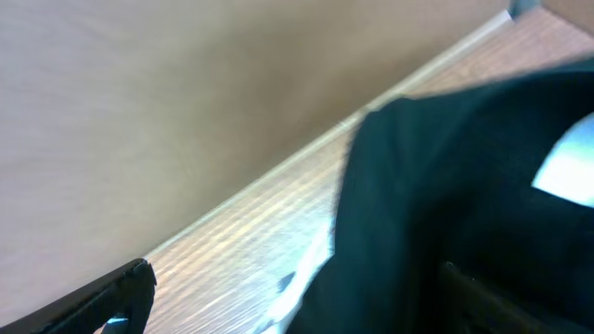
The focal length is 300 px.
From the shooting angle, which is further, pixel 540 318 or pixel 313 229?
pixel 313 229

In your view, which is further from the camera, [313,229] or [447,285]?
[313,229]

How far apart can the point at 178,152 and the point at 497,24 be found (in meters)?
0.37

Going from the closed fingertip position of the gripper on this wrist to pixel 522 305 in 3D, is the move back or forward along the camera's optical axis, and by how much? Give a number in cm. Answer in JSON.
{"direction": "back", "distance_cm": 3.1}

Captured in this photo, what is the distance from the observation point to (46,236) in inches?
9.96

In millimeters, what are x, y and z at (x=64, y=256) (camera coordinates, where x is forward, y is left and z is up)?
(285, 220, -87)

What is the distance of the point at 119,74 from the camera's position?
0.18m

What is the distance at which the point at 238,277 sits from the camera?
11.87 inches

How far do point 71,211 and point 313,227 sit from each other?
8.32 inches

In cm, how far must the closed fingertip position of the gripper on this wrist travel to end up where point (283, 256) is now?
21.1

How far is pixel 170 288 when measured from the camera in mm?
317

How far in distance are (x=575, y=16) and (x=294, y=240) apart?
1.185 feet

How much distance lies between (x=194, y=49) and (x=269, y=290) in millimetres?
221

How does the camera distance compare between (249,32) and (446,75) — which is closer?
(249,32)

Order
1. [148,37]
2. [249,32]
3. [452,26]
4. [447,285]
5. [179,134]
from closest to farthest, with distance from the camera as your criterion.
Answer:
[447,285] < [148,37] < [249,32] < [179,134] < [452,26]

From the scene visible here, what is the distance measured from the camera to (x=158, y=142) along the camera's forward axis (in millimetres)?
241

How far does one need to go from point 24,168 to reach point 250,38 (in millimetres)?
174

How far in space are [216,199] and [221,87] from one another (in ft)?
0.49

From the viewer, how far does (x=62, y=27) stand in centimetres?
15.2

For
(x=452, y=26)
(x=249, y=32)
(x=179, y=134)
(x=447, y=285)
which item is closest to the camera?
(x=447, y=285)

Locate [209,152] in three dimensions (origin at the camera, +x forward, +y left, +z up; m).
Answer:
(0.281, 0.079, 0.012)

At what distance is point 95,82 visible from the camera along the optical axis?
18.0cm

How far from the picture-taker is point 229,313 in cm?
29.1

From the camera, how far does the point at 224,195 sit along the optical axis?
0.34 metres

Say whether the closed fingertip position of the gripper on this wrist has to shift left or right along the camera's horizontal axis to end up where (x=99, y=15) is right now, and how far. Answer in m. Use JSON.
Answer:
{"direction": "left", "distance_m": 0.102}

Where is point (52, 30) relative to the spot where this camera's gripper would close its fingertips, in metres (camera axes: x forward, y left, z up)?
(0.055, 0.122, 0.103)

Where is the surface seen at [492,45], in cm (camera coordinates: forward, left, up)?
(32.6, -21.6, 13.1)
